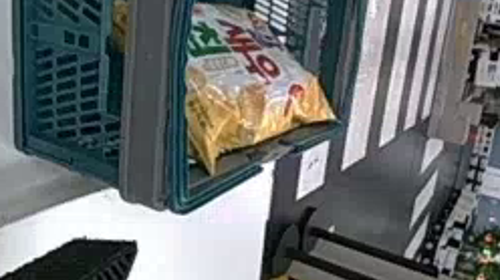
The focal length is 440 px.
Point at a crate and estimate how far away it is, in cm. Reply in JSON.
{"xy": [99, 103], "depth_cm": 29.4}
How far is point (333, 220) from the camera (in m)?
3.49
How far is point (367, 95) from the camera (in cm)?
357.0
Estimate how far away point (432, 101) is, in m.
6.36
